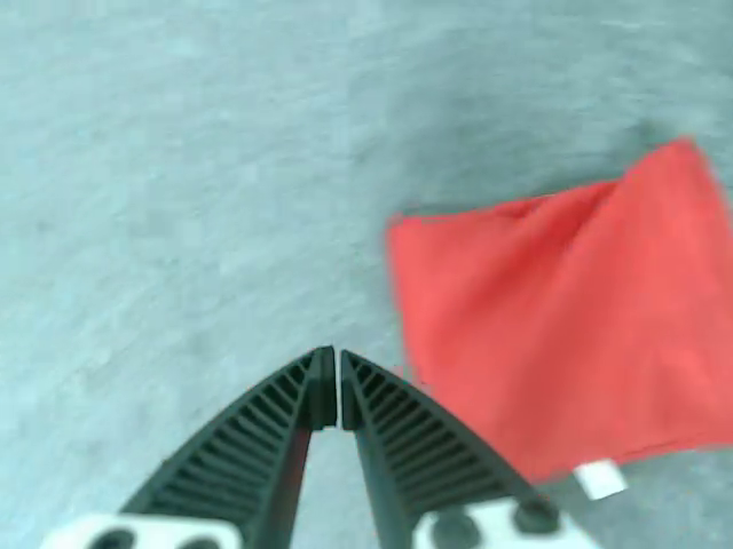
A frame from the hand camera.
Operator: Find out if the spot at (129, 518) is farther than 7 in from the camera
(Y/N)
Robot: N.
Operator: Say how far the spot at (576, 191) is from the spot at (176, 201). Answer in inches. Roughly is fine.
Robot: ~9 in
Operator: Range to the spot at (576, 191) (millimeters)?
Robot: The depth is 284 mm.
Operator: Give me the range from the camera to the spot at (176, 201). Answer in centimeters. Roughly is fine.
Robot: Maybe 32 cm.
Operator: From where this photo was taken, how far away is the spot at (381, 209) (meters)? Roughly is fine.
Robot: 0.30 m, roughly.
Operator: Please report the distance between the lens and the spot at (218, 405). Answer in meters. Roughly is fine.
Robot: It's roughly 0.30 m from the lens.
